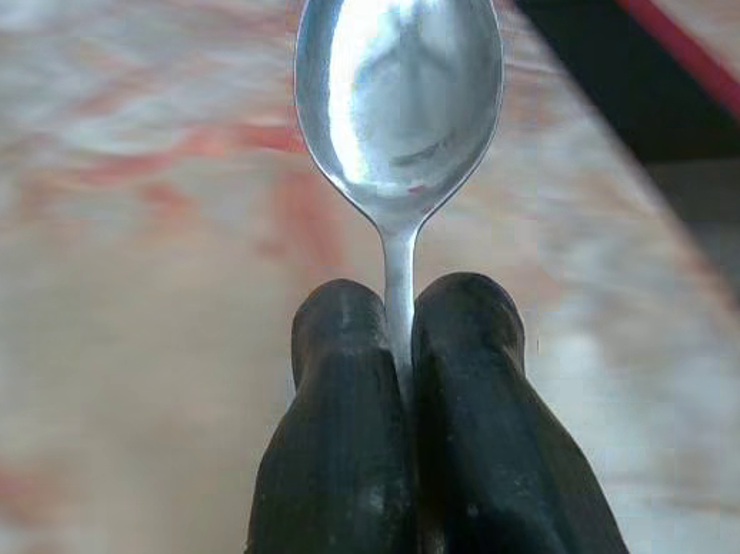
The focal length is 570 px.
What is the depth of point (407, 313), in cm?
10.1
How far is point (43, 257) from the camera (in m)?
0.263
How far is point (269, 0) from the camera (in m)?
0.475
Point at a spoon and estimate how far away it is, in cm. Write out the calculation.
Pixel: (399, 74)
Opposite edges: (312, 158), (482, 158)
Span in the image = 482 - 312 = 170 px
Actual span ~ 3.4 cm
Depth = focal length * actual span / span in the image = 570 * 3.4 / 170 = 11.4 cm
